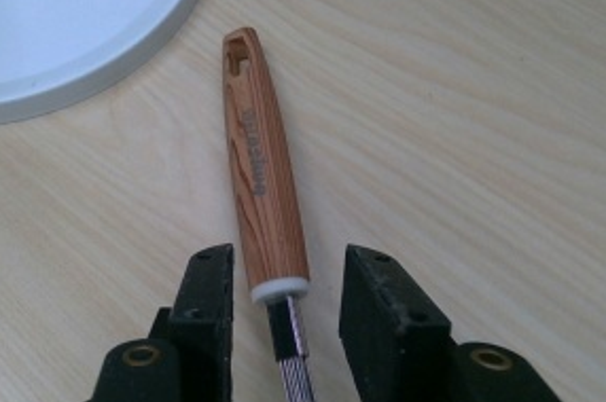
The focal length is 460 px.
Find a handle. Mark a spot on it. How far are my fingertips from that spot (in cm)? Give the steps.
Where the fingertips would meet: pixel (279, 274), depth ≈ 11.2 cm
Handle: pixel (272, 244), depth ≈ 15.7 cm
Forward = object depth − fingertip depth = 15.7 − 11.2 = 4.5 cm
Right of the fingertips ≈ 0.1 cm
Down from the fingertips ≈ -0.8 cm
Straight-line distance = √(forward² + right² + down²) = √(4.5² + 0.1² + (-0.8)²) = 4.6 cm
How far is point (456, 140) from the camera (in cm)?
19.4
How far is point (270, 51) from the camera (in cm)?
21.0
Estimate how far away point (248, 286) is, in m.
0.171
